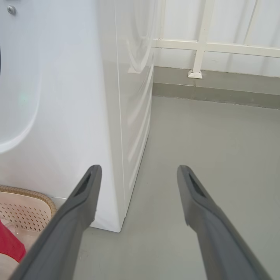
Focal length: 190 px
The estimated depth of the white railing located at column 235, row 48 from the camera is 100.6cm.
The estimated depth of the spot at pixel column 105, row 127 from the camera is 25.1cm.
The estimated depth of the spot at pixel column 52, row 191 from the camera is 37.5cm.
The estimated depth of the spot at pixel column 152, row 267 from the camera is 40.5cm.
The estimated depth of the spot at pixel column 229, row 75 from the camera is 112.7cm.
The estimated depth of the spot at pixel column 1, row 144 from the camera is 33.5cm.
